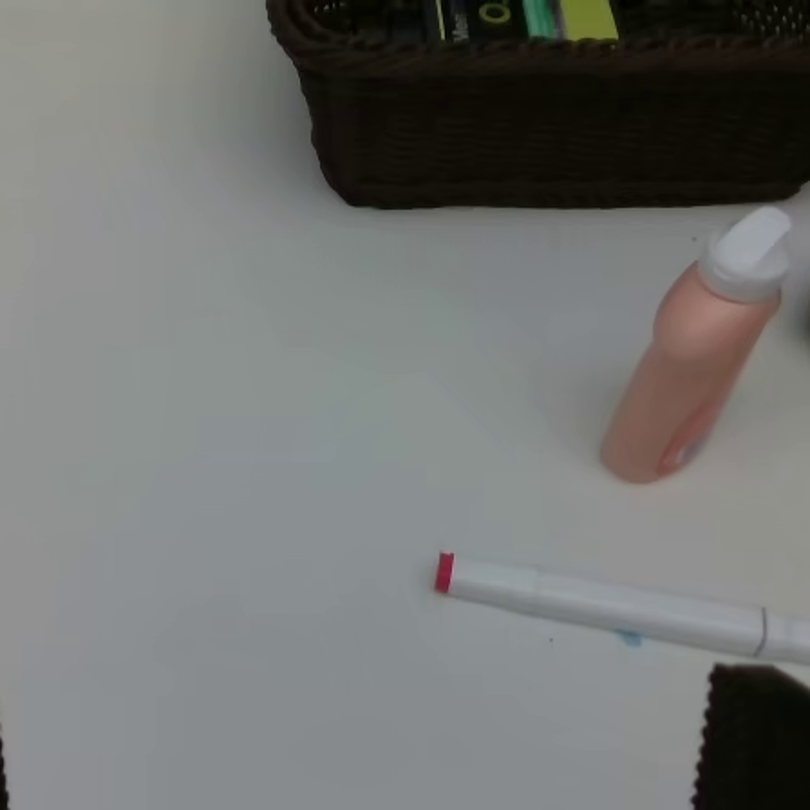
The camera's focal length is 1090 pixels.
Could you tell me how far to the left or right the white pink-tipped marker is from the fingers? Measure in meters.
right: 0.121 m
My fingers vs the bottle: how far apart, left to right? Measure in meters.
right: 0.128 m
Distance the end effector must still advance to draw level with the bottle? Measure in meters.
0.266 m
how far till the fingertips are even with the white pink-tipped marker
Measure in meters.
0.254 m
